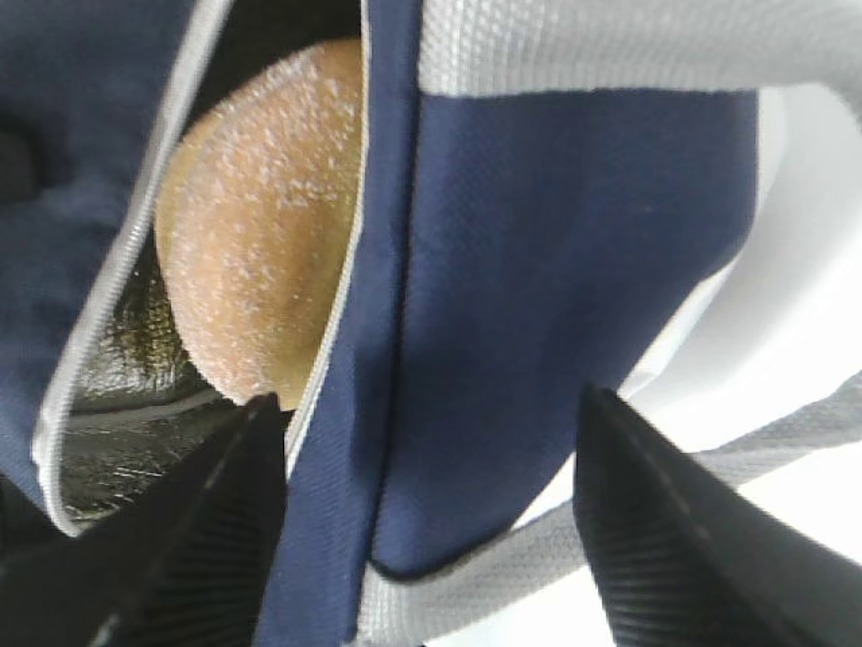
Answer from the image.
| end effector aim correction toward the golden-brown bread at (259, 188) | 37 millimeters to the left, 34 millimeters up. |
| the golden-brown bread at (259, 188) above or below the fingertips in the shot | Above. |
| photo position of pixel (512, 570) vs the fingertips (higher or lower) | Lower. |
